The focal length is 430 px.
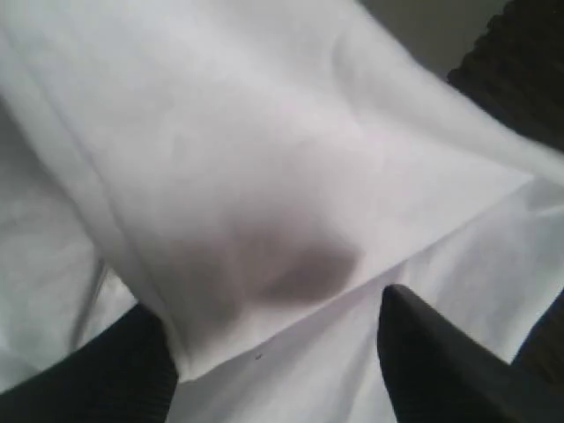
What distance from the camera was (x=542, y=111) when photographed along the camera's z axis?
0.767 ft

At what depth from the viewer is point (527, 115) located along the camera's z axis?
0.788 ft

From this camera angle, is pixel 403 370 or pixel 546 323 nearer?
pixel 403 370

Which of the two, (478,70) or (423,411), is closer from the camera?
(423,411)

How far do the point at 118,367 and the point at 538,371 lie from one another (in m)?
0.272

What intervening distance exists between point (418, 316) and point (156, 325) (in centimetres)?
5.7

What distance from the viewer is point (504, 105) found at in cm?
24.8

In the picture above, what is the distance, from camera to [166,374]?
0.337 feet

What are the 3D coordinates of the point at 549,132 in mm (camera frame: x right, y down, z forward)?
(143, -32, 234)

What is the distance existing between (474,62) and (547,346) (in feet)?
0.558

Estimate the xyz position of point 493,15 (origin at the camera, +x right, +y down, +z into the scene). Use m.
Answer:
(0.118, -0.099, 0.244)

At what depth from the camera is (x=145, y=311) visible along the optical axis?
0.316 ft

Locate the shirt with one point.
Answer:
(265, 203)

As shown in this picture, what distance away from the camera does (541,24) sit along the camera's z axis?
0.729 feet

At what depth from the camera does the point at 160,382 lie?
99 mm

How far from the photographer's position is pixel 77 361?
7.8 centimetres

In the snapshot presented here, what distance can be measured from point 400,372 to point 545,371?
21.3cm

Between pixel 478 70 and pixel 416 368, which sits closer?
pixel 416 368
